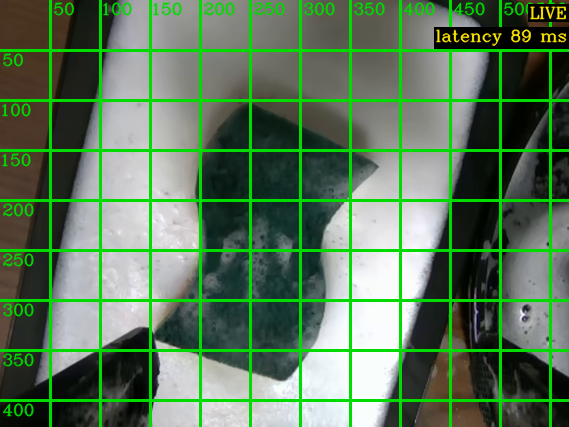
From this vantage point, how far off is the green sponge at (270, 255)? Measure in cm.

17 cm

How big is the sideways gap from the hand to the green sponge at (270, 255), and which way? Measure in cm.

left 2 cm

